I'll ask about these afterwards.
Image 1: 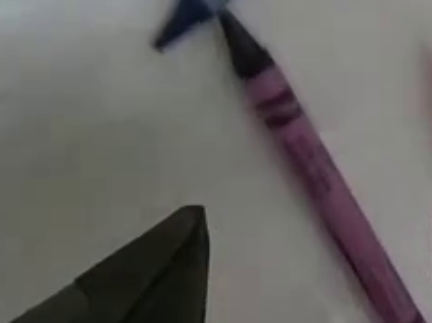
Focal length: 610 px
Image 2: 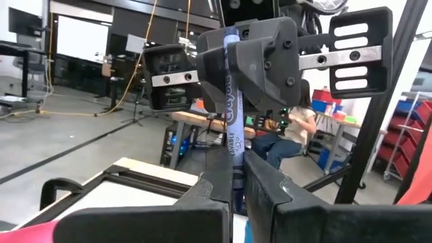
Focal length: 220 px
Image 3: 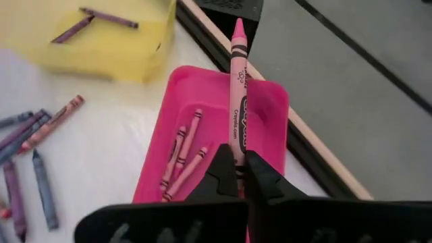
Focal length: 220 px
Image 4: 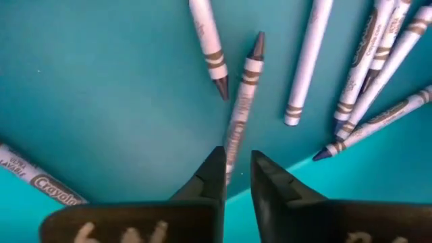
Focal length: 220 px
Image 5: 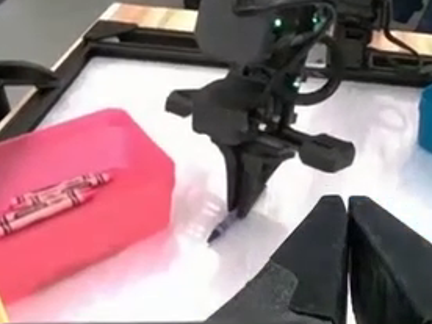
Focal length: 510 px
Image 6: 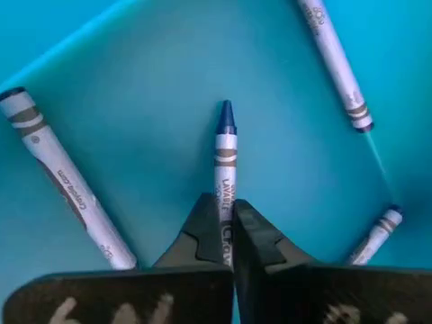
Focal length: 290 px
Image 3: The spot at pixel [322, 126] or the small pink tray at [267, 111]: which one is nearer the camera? the small pink tray at [267, 111]
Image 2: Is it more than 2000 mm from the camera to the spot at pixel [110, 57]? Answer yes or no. yes
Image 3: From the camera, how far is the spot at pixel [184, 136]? 266 mm
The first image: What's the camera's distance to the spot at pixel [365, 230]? 131 mm
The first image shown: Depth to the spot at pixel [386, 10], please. 133 mm
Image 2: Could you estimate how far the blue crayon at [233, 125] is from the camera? 106 mm
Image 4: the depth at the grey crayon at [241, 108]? 112 mm
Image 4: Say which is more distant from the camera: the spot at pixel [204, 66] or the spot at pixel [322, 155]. the spot at pixel [322, 155]
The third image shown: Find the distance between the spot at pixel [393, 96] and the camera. 1348 mm
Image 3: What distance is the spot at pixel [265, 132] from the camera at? 278 mm
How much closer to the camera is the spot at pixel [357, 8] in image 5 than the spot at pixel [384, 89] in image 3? 741 mm
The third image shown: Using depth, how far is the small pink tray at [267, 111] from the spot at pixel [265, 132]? 27 mm
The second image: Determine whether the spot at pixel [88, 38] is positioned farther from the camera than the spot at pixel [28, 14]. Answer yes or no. yes
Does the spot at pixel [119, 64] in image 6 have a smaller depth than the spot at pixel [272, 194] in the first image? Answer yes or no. yes
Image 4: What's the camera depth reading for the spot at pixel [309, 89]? 117 mm
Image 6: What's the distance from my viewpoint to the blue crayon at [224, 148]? 107 mm
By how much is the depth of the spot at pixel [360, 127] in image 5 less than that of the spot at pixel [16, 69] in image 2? 2707 mm
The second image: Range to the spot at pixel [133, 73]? 3777 mm
